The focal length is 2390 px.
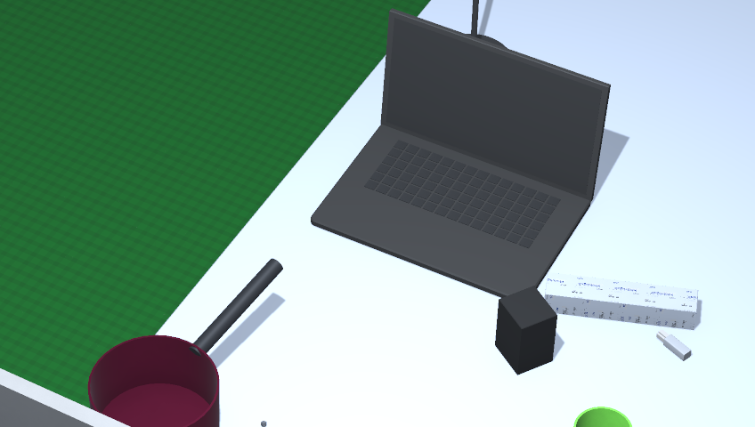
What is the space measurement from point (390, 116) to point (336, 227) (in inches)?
8.89

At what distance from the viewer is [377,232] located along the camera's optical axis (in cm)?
341.1

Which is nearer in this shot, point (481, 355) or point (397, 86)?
point (481, 355)

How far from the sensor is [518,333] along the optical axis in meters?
3.19

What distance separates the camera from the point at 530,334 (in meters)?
3.19

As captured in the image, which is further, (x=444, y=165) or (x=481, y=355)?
(x=444, y=165)

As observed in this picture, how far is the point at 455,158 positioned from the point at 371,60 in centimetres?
140.9

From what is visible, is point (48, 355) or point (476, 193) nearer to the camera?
point (476, 193)

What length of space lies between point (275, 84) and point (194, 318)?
5.234 feet

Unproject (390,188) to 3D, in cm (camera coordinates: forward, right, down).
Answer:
(347.5, 1.9, -3.7)

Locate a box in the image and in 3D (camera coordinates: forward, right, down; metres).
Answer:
(525, 330), at (3.182, 0.197, 0.156)

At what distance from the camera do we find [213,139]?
4730 millimetres

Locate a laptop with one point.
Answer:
(472, 159)

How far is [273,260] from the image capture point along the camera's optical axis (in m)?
3.21

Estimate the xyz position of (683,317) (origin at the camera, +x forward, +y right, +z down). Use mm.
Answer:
(3291, 420, 143)

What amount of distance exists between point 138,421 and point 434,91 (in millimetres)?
681

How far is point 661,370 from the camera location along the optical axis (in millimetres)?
3254

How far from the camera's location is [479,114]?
3468 millimetres

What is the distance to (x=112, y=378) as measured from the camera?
3.17m
